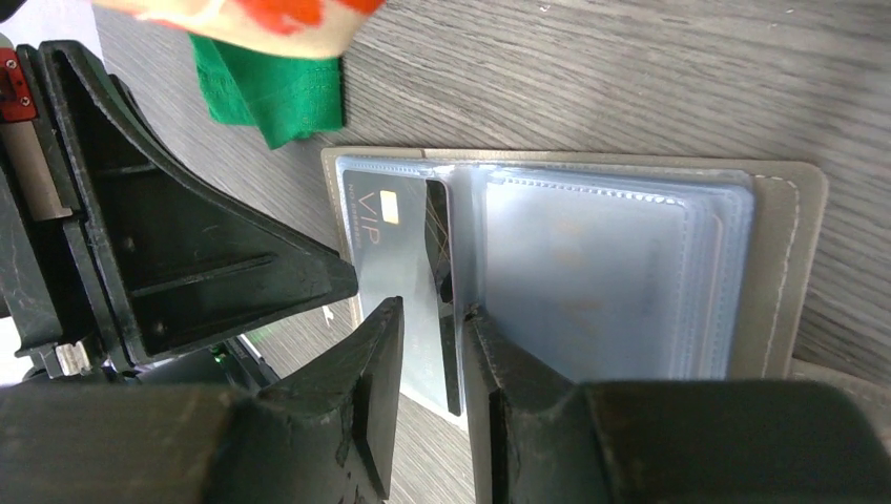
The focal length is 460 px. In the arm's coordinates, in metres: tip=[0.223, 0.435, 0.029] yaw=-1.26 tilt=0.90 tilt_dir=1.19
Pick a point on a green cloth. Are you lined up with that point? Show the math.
Green cloth: at (273, 93)
Spot straight below the gripper: (440, 308)
Error right in the picture ≈ -0.086 m
Error up in the picture ≈ 0.068 m
Picture right, in the arm's axes = (cos(yaw), sin(yaw)) = (cos(-1.26), sin(-1.26)) = (0.306, -0.952)
Picture up, in the arm's axes = (-sin(yaw), cos(yaw)) = (0.952, 0.306)
Move = error right * picture right + error up * picture up = -0.086 * (0.306, -0.952) + 0.068 * (0.952, 0.306) = (0.038, 0.103) m
Target = tip + move = (0.223, 0.435) + (0.038, 0.103) = (0.261, 0.538) m
Distance to move = sqrt(0.038^2 + 0.103^2) = 0.110 m
Lined up (within 0.02 m)? 0.110 >= 0.02, so no
